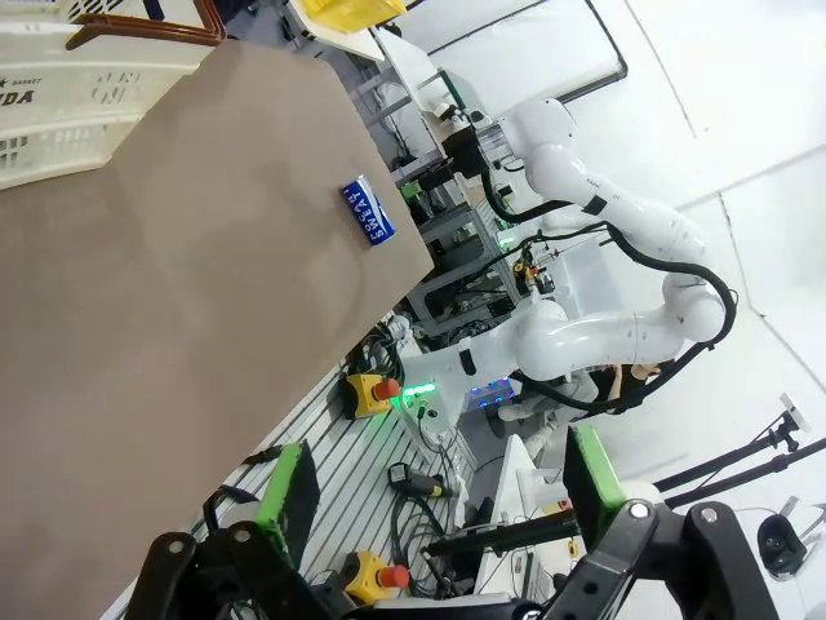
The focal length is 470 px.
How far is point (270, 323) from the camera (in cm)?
57.8
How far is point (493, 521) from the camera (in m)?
1.03
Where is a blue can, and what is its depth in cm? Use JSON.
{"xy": [367, 209], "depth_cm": 87.0}
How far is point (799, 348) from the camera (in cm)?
305.8
